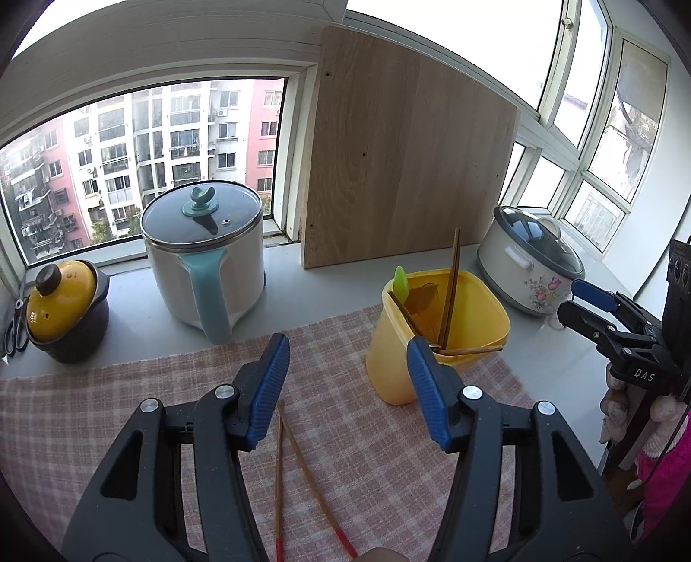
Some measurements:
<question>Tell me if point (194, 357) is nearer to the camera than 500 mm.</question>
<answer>yep</answer>
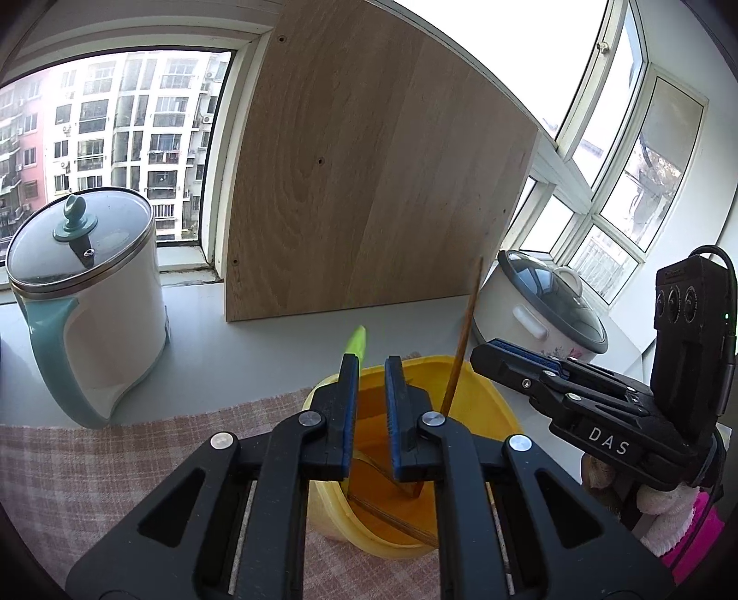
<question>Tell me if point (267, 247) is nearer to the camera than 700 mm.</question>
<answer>yep</answer>
